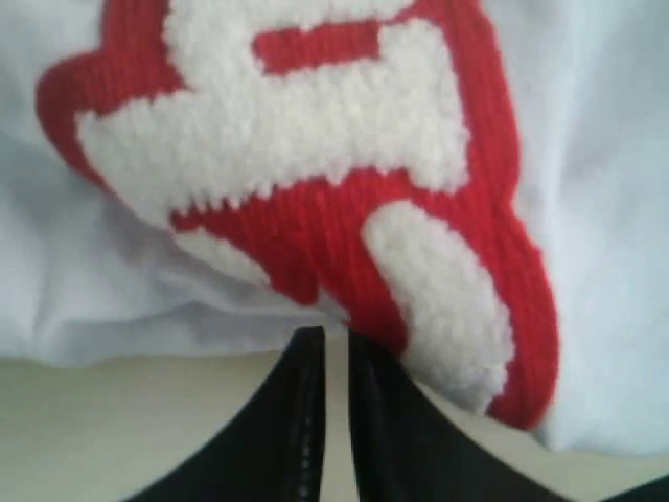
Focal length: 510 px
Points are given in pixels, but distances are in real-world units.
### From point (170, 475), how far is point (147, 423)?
12.6 centimetres

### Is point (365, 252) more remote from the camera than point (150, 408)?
no

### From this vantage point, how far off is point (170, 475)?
6.4 centimetres

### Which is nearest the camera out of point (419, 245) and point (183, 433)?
point (419, 245)

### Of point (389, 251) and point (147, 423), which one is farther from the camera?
point (147, 423)

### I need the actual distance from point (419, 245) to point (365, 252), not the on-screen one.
1.0 centimetres

